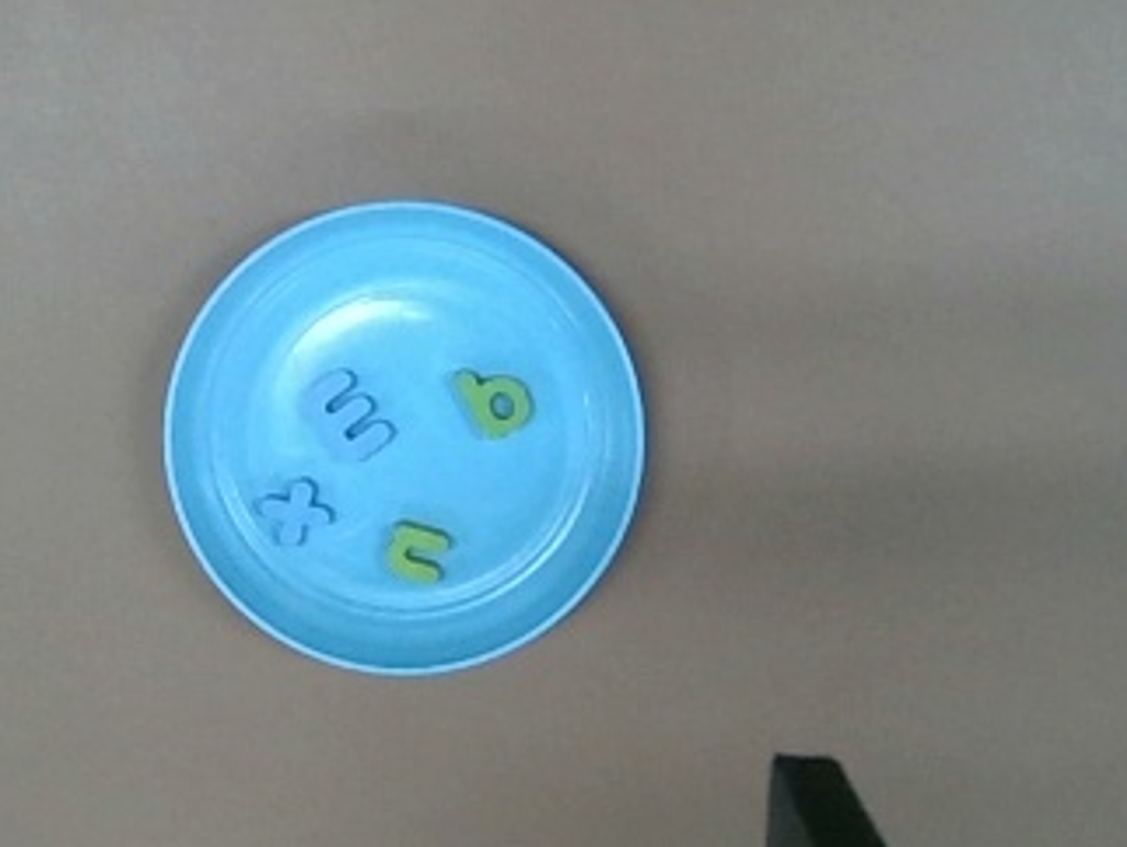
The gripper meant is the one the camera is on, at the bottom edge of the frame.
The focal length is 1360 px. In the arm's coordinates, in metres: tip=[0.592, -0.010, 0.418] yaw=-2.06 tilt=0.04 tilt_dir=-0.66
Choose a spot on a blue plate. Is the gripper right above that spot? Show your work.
Blue plate: pixel (407, 407)
Going straight down, the gripper lands at: (424, 413)
Error right in the image ≈ -0.007 m
Error up in the image ≈ 0.002 m
Image right, in the arm's axes = (cos(yaw), sin(yaw)) = (cos(-2.06), sin(-2.06)) = (-0.470, -0.883)
Image up, in the arm's axes = (-sin(yaw), cos(yaw)) = (0.883, -0.470)
Move = error right · image right + error up · image up = -0.007 · (-0.470, -0.883) + 0.002 · (0.883, -0.470) = (0.005, 0.005) m
New position = tip + move = (0.592, -0.010) + (0.005, 0.005) = (0.597, -0.005) m
Distance to move = √(0.005² + 0.005²) = 0.007 m
Lined up (within 0.02 m)? 0.007 < 0.02, so yes
